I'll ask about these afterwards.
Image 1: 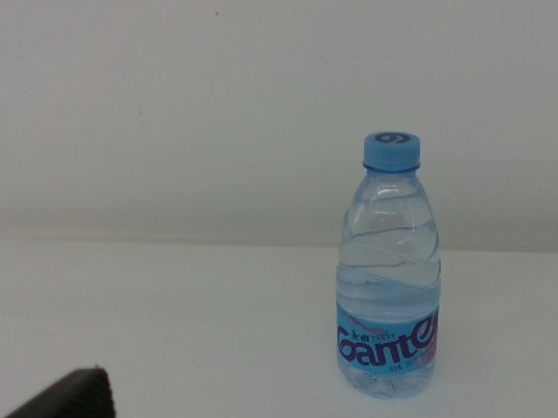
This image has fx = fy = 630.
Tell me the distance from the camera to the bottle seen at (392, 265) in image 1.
About 348 mm.
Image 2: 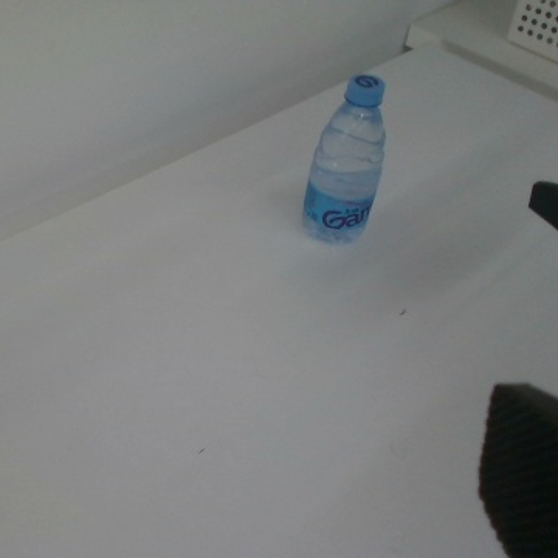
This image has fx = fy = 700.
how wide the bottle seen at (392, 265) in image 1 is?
Around 59 mm, I'd say.
